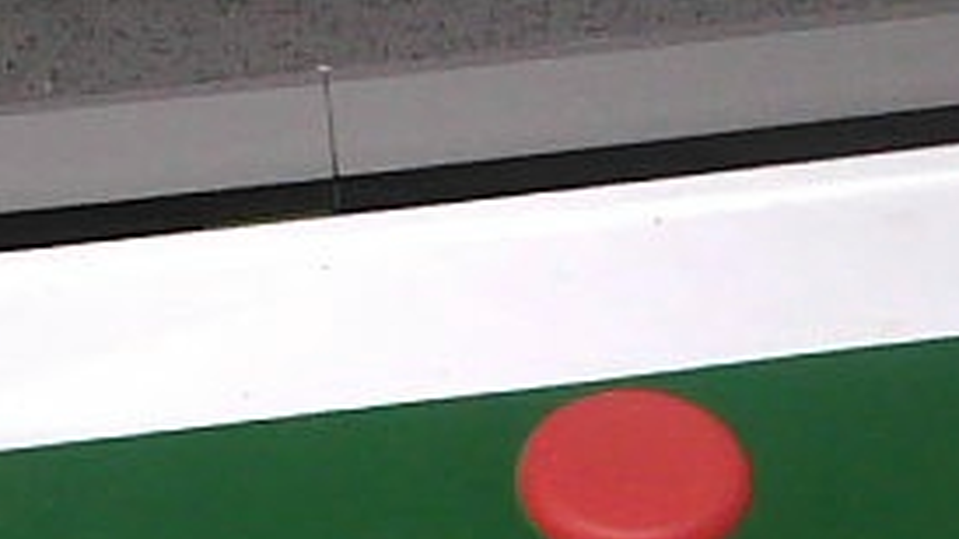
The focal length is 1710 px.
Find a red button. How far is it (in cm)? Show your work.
Location: (635, 474)
Edge pixels: (519, 477), (750, 477)
Apparent size = 750 - 519 = 231 px
True size ~ 3.8 cm
Distance from the camera = focal length * true size / apparent size = 1710 * 3.8 / 231 = 28.1 cm
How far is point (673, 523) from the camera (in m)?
0.277
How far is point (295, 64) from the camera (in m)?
0.525
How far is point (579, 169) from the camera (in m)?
0.576
